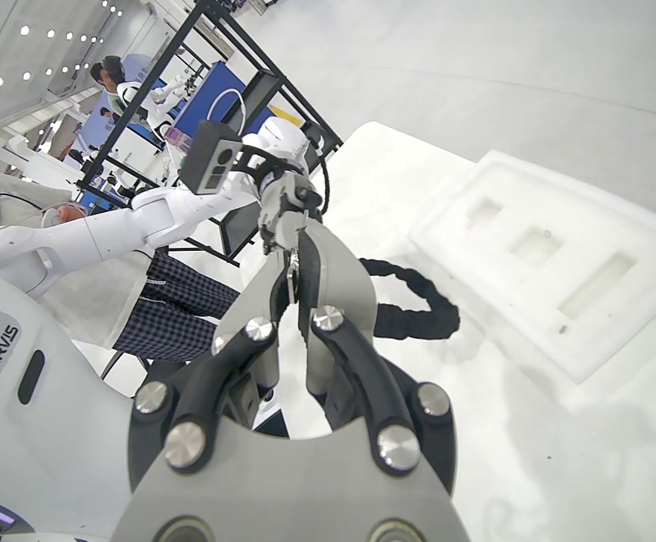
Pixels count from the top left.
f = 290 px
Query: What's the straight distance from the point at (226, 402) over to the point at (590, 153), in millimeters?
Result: 1376 millimeters
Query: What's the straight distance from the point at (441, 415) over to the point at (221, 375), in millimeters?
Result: 56 millimeters
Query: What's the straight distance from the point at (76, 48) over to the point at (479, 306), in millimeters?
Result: 7951 millimeters
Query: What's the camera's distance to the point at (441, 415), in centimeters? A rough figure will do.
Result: 7 centimeters
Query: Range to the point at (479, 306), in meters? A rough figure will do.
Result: 0.44 meters
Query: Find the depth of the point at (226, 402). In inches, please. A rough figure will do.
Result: 3 inches
